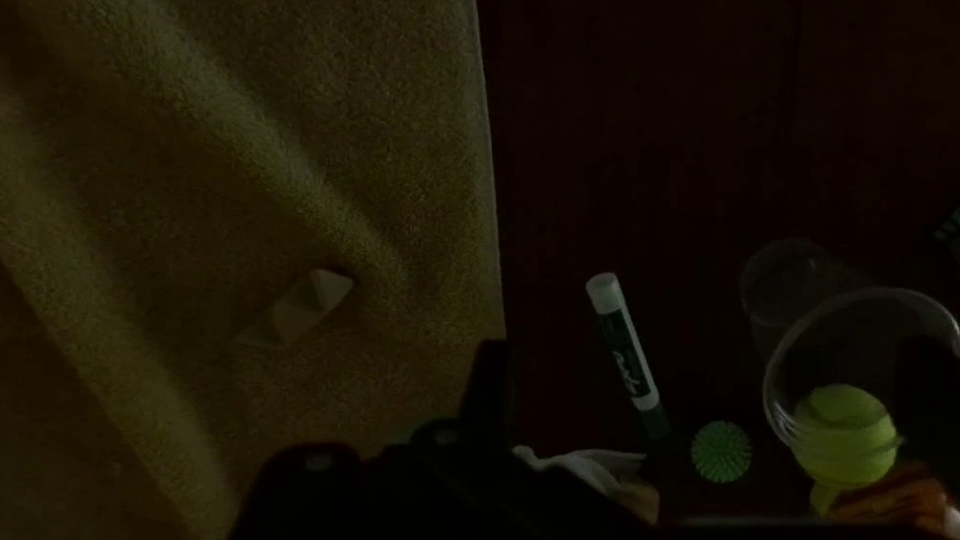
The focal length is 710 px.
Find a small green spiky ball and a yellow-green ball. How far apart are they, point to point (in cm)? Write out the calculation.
Small green spiky ball: at (722, 450), depth ≈ 45.8 cm
Yellow-green ball: at (847, 443), depth ≈ 42.5 cm
Offset in the image plane ≈ 6.8 cm
Depth offset = 45.8 − 42.5 = 3.3 cm
Straight-line distance = √(offset in the image plane² + depth offset²) = √(6.8² + 3.3²) = 7.6 cm
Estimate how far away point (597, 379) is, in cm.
44.2
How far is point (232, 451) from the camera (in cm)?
42.0
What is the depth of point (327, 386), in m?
0.414
